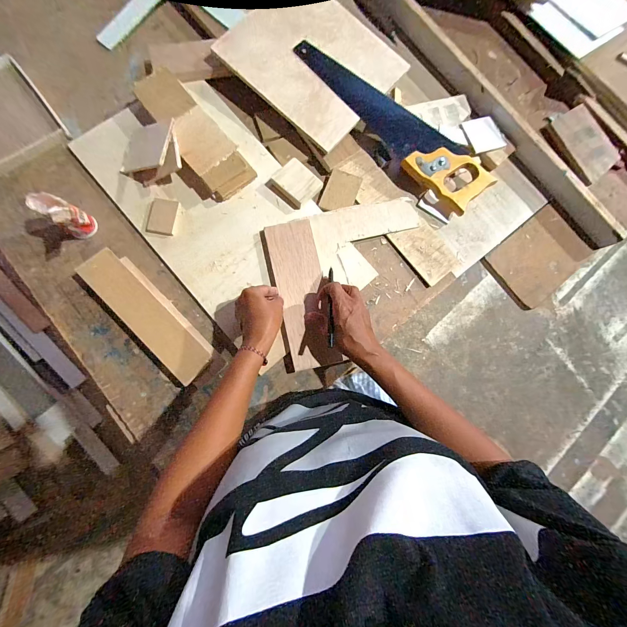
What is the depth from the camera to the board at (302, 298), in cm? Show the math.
Edge pixels: (284, 223), (318, 369)
Real size across the view ≈ 24.3 cm
Apparent size = √((318 − 284)² + (369 − 223)²) = 150 px
Focal length ≈ 290 px
Depth = focal length × real size ÷ apparent size = 290 × 24.3 ÷ 150 = 47.0 cm
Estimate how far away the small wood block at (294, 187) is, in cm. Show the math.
Edge pixels: (279, 169), (313, 199)
Real size across the view ≈ 7.7 cm
Apparent size = √((313 − 279)² + (199 − 169)²) = 45 px
Depth = focal length × real size ÷ apparent size = 290 × 7.7 ÷ 45 = 49.6 cm
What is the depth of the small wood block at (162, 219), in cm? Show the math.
Edge pixels: (165, 199), (159, 234)
Real size across the view ≈ 5.8 cm
Apparent size = √((165 − 159)² + (234 − 199)²) = 36 px
Depth = focal length × real size ÷ apparent size = 290 × 5.8 ÷ 36 = 46.7 cm
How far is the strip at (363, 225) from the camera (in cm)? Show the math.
Edge pixels: (313, 236), (414, 207)
Real size across the view ≈ 18.2 cm
Apparent size = √((414 − 313)² + (236 − 207)²) = 105 px
Depth = focal length × real size ÷ apparent size = 290 × 18.2 ÷ 105 = 50.3 cm
